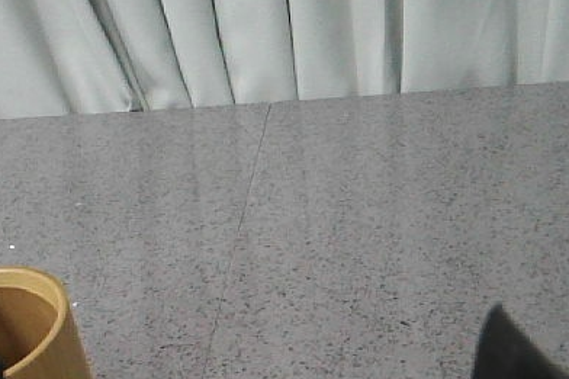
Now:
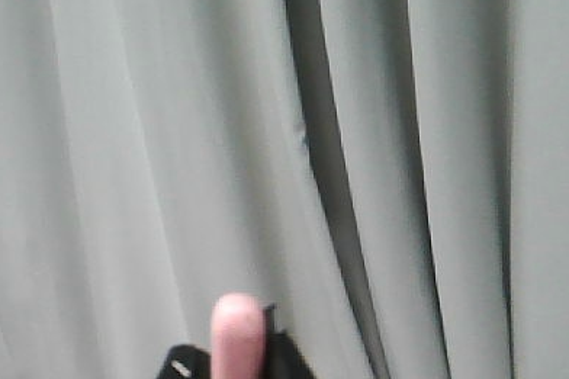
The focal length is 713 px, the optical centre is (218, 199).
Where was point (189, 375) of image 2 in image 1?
on the gripper
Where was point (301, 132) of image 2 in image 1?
out of view
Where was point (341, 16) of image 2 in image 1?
out of view
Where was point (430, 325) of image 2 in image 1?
out of view
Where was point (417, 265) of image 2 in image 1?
out of view
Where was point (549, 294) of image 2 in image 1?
out of view
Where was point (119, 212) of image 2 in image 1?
out of view
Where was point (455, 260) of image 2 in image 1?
out of view
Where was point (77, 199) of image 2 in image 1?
out of view
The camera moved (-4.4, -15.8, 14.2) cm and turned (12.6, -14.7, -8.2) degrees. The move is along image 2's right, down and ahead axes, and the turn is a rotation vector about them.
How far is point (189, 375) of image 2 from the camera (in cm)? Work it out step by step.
In image 1: it moves with the camera, so can't triangulate
Estimated depth ≈ 9.9 cm
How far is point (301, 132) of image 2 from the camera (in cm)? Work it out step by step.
In image 1: out of view, so can't triangulate
Estimated depth ≈ 60.6 cm
